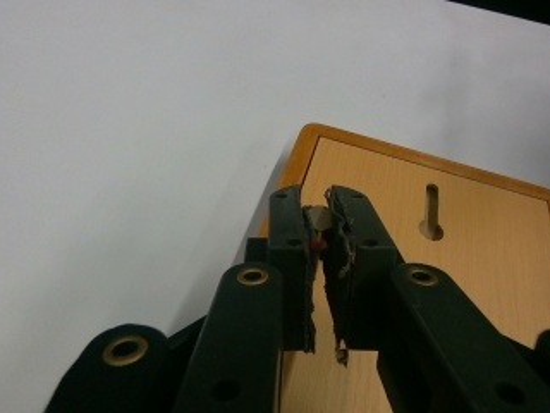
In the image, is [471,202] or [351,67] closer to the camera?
[471,202]

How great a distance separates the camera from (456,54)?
0.272m

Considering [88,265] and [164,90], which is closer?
[88,265]

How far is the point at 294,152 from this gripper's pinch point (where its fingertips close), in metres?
0.058

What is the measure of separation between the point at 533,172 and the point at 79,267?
0.750ft

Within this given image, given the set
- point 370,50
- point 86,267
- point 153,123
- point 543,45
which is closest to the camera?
point 86,267

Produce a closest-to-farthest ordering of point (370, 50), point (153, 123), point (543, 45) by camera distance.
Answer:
point (153, 123)
point (370, 50)
point (543, 45)

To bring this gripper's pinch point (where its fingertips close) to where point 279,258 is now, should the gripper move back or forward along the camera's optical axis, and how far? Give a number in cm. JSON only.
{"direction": "back", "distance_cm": 4.8}

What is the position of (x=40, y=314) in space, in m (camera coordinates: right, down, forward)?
(-0.083, 0.038, 0.132)

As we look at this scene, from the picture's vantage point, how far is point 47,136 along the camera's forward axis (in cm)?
18.3

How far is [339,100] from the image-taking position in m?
0.223

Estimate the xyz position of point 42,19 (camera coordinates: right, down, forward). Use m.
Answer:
(-0.153, -0.123, 0.246)

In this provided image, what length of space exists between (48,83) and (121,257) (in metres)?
0.125

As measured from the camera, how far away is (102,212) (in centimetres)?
16.0

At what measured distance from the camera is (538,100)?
0.245 meters

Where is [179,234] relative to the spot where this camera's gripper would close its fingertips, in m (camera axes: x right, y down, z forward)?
(-0.051, 0.004, 0.043)

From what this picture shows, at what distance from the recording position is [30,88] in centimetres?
20.3

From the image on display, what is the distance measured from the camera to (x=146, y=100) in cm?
20.6

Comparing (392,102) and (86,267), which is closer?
(86,267)

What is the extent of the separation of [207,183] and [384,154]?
0.082 m

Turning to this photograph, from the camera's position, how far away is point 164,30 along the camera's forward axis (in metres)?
0.252

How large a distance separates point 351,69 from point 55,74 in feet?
0.587

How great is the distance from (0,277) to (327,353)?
0.400ft

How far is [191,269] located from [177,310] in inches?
0.68

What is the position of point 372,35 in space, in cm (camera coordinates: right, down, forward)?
(7.2, -12.7, 27.6)

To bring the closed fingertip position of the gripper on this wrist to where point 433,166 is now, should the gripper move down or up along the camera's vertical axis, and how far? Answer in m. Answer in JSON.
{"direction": "up", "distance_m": 0.026}

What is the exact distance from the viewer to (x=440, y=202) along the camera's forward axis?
0.153 metres
